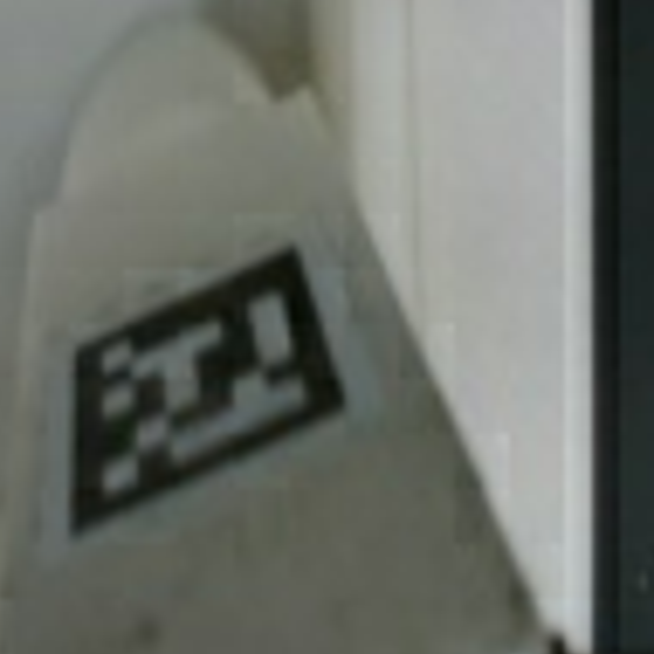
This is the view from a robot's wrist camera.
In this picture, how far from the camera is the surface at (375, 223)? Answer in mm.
125 mm
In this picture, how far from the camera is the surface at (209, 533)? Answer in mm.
69 mm
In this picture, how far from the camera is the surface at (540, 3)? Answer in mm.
123 mm
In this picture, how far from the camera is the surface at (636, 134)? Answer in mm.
162 mm
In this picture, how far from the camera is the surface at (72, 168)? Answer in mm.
140 mm
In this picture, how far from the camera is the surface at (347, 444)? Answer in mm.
71 mm
